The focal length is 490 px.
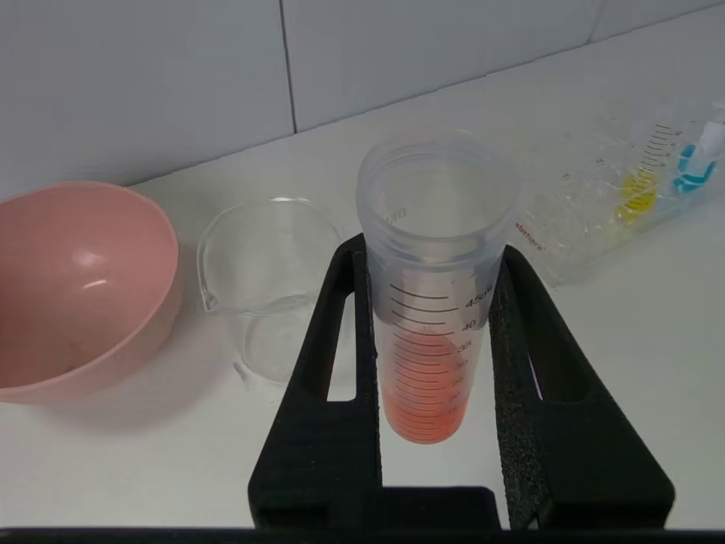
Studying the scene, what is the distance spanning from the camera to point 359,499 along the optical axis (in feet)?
0.210

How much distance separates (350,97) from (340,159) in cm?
7.1

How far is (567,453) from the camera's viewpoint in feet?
0.223

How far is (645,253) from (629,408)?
0.147 metres

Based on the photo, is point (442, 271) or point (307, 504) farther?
point (442, 271)

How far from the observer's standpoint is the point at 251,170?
17.97 inches

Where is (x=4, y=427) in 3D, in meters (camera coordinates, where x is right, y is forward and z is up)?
(-0.232, 0.325, -0.101)

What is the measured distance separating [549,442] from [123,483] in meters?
0.310

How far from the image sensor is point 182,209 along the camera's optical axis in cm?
42.9

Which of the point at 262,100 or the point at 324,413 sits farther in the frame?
the point at 262,100

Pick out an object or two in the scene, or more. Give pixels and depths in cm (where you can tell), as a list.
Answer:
- pink bowl [35,286]: 35.0 cm
- clear container [268,279]

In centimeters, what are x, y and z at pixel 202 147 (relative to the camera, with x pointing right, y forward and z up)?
(-14.6, 45.0, 11.4)

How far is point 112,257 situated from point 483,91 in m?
0.403

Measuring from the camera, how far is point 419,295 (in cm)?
10.7

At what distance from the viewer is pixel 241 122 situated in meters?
0.449

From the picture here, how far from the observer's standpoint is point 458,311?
111mm

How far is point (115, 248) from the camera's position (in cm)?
36.3

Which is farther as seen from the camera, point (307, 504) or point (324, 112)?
point (324, 112)
